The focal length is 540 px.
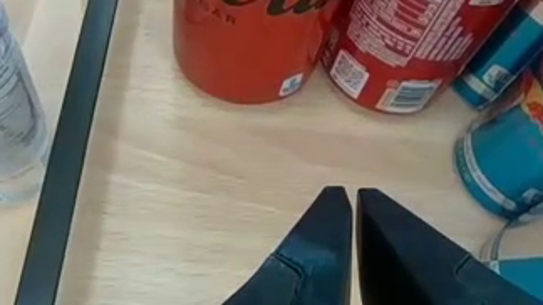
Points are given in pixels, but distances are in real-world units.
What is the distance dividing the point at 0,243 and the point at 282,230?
0.694ft

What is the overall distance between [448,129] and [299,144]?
7.5 cm

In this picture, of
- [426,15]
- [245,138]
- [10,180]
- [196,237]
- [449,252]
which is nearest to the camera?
[449,252]

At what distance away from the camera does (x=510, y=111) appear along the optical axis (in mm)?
203

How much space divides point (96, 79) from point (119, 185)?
4.3 cm

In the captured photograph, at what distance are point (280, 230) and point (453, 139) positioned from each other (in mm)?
96

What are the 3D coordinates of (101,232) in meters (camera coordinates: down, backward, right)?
(0.030, -0.212, -0.064)

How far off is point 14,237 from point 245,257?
20.0cm

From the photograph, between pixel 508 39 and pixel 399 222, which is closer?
pixel 399 222

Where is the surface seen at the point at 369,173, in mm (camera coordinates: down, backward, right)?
(9, -240, 44)

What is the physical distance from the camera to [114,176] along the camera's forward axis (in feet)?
0.728

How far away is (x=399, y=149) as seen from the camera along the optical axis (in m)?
0.247

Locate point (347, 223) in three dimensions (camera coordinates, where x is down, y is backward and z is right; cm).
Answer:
(1.1, -8.6, 1.2)

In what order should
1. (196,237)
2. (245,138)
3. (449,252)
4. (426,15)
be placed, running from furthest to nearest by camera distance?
(245,138) > (196,237) > (426,15) > (449,252)

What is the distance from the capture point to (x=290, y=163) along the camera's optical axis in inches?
9.30

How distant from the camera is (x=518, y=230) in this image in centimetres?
20.3

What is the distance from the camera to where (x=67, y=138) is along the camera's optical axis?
192mm

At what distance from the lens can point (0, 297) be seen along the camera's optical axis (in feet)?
1.095

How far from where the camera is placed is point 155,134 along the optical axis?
0.761 ft

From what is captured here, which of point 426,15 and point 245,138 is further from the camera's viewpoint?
point 245,138

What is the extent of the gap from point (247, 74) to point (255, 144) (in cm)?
3.6

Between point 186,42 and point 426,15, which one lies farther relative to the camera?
point 186,42

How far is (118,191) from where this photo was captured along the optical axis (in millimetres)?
219
